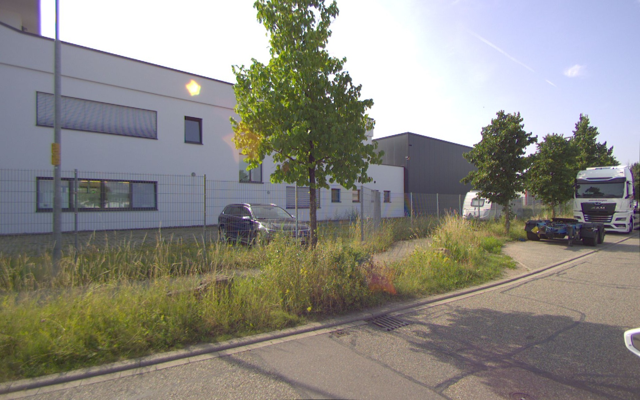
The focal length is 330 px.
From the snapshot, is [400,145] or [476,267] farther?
[400,145]

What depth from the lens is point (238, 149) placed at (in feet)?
17.6

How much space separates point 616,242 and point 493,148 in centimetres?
627

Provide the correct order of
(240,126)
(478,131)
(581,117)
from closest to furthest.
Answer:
(240,126) < (478,131) < (581,117)

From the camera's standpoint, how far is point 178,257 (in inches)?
309

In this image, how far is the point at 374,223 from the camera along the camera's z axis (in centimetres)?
1347

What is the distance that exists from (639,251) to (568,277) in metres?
6.59

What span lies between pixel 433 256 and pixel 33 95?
18.8 meters

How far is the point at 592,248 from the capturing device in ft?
39.4

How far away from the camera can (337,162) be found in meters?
5.73

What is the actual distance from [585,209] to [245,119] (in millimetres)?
22188

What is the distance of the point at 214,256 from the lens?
8.10 meters

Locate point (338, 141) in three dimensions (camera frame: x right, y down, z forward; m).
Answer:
(0.24, -0.91, 5.08)

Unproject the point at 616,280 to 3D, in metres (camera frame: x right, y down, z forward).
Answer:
(6.18, 1.57, 6.90)

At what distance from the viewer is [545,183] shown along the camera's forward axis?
64.7 ft

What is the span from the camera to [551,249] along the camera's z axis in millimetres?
11531

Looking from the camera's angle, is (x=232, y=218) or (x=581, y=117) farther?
(x=581, y=117)

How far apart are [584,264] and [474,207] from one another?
19218 mm

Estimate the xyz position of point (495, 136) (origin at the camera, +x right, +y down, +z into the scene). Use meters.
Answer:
(7.99, -2.90, 15.14)

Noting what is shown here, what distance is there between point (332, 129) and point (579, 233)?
13890mm

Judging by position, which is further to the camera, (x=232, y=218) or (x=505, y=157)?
(x=505, y=157)

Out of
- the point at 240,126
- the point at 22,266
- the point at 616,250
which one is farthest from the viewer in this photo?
the point at 616,250

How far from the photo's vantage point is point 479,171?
15.5 meters
